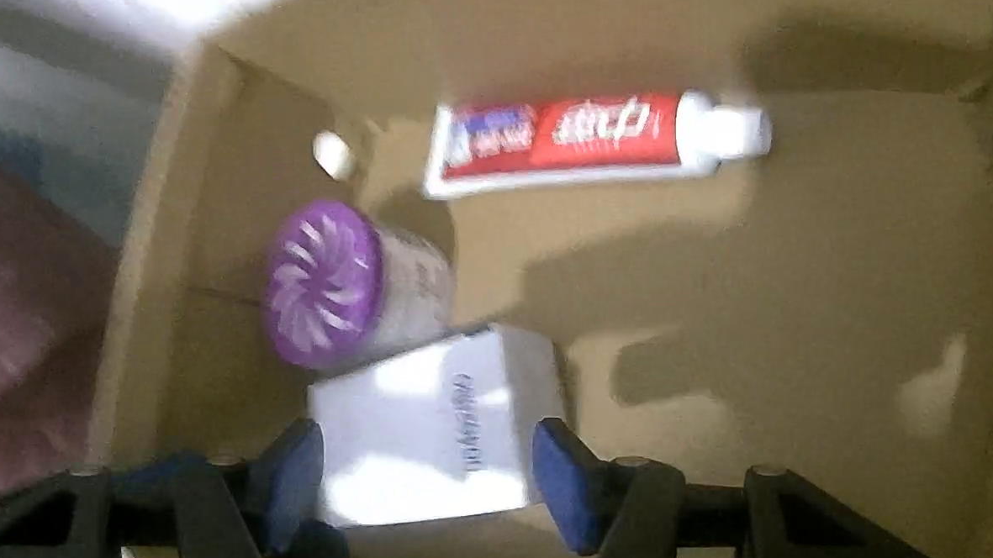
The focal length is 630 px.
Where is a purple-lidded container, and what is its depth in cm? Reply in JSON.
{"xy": [356, 291], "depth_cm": 23.6}
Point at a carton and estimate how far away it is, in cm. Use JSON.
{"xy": [875, 306], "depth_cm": 17.2}
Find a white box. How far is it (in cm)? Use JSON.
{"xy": [464, 393], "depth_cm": 20.6}
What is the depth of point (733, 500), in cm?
8.6
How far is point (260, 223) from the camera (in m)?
0.304
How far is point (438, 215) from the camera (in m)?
0.292
